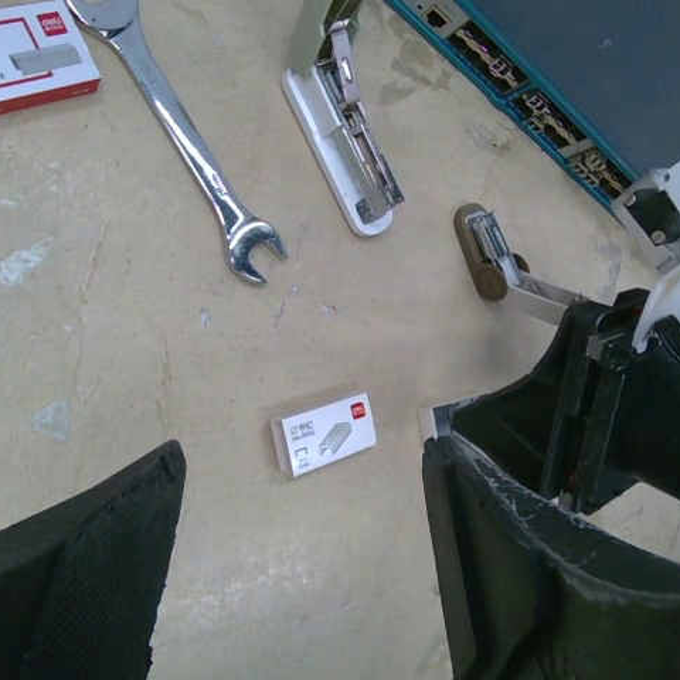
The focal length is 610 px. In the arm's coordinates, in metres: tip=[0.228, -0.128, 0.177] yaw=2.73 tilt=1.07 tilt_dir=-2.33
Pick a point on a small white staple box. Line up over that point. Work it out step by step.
Small white staple box: at (0, 60)
Where the gripper would land: (144, 440)
Offset right in the image: about -0.074 m
Offset up in the image: about 0.159 m
Image right, in the arm's axes = (cos(yaw), sin(yaw)) = (cos(2.73), sin(2.73)) = (-0.916, 0.400)
Image up, in the arm's axes = (-sin(yaw), cos(yaw)) = (-0.400, -0.916)
Move = offset right * image right + offset up * image up = -0.074 * (-0.916, 0.400) + 0.159 * (-0.400, -0.916) = (0.004, -0.175) m
New position = tip + move = (0.228, -0.128) + (0.004, -0.175) = (0.232, -0.303) m
Distance to move = sqrt(0.004^2 + (-0.175)^2) = 0.175 m
Lined up before moving (within 0.02 m)? 0.175 >= 0.02, so no
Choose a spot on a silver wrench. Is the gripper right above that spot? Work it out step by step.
Silver wrench: at (247, 234)
Where the gripper would land: (144, 440)
Offset right in the image: about 0.046 m
Offset up in the image: about 0.107 m
Image right, in the arm's axes = (cos(yaw), sin(yaw)) = (cos(2.73), sin(2.73)) = (-0.916, 0.400)
Image up, in the arm's axes = (-sin(yaw), cos(yaw)) = (-0.400, -0.916)
Move = offset right * image right + offset up * image up = 0.046 * (-0.916, 0.400) + 0.107 * (-0.400, -0.916) = (-0.085, -0.080) m
New position = tip + move = (0.228, -0.128) + (-0.085, -0.080) = (0.143, -0.208) m
Distance to move = sqrt((-0.085)^2 + (-0.080)^2) = 0.117 m
Lined up (within 0.02 m)? 0.117 >= 0.02, so no
